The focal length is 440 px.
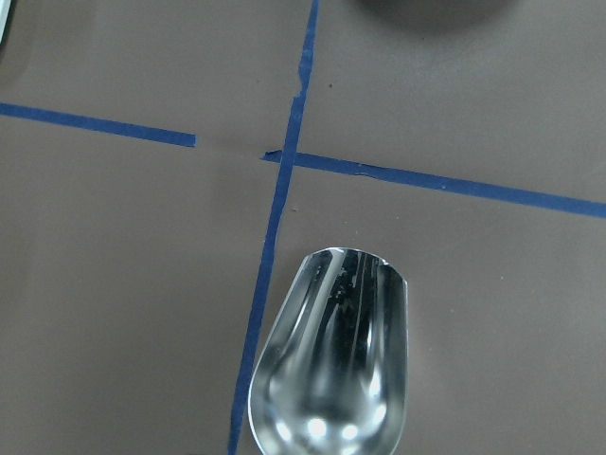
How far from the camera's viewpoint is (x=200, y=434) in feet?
1.066

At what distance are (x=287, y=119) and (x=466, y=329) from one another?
0.198m

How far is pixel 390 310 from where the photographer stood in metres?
0.300

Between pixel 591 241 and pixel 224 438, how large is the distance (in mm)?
295

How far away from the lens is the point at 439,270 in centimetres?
31.0

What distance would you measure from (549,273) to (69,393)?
14.41 inches

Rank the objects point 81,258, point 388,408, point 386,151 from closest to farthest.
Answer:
point 388,408 → point 386,151 → point 81,258

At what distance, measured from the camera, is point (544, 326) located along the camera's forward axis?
0.301 m

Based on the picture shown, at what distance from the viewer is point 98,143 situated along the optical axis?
0.343 meters

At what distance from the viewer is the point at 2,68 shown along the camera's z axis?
0.355 metres

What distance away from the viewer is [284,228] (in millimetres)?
324

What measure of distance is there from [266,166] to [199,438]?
0.683 ft

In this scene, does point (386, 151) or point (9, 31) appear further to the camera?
point (9, 31)

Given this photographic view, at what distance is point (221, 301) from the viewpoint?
1.074 ft

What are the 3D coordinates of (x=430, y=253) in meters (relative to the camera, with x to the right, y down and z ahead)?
(0.090, 0.020, 0.311)

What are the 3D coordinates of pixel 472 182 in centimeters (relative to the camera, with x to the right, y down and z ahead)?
(11.9, -3.1, 30.9)

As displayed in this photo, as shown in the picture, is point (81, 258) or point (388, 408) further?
point (81, 258)

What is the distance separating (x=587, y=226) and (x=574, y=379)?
105 millimetres

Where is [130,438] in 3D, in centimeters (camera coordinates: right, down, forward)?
(-13.2, 16.1, 33.1)

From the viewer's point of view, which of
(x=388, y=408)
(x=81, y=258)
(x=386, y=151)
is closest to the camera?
(x=388, y=408)

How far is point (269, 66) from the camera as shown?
12.97 inches

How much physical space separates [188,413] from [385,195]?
21.8 centimetres
